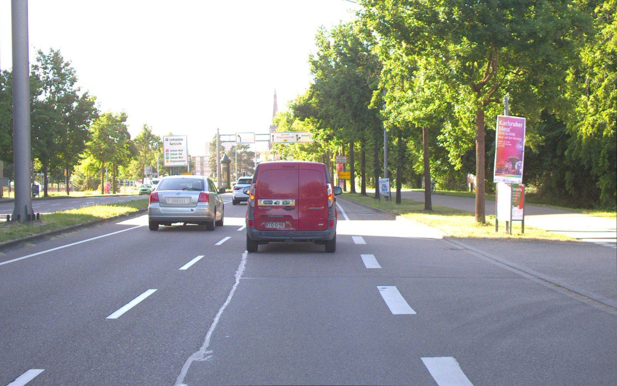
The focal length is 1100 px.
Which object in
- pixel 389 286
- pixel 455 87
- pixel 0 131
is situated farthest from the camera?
pixel 0 131

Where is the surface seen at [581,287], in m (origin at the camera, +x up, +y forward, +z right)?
(-1.33, 15.07, 3.76)

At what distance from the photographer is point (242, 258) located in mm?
19742

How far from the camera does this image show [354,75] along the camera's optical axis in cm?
5749

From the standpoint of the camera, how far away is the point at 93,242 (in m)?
23.5

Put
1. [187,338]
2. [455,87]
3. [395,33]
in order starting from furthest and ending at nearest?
[455,87] → [395,33] → [187,338]

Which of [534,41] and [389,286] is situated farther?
[534,41]

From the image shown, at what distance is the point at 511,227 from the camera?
94.1 ft

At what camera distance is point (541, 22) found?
25.9 metres

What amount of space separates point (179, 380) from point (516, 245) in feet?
52.0

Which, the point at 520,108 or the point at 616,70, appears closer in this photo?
the point at 520,108

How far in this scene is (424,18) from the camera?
28.3m

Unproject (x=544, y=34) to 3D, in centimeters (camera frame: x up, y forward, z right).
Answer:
(362, 2593, 561)

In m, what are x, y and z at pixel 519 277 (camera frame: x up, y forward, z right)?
(-1.31, 16.51, 3.19)

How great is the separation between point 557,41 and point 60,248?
12.5 m

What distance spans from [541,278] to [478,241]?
7964 millimetres

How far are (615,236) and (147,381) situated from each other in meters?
19.4

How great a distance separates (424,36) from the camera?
2833 centimetres

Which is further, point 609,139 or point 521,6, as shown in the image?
point 609,139

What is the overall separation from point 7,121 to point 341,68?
25.0m

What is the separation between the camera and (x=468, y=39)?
26.8 metres

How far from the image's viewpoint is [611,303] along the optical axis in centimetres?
1330

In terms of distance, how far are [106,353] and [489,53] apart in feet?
62.3
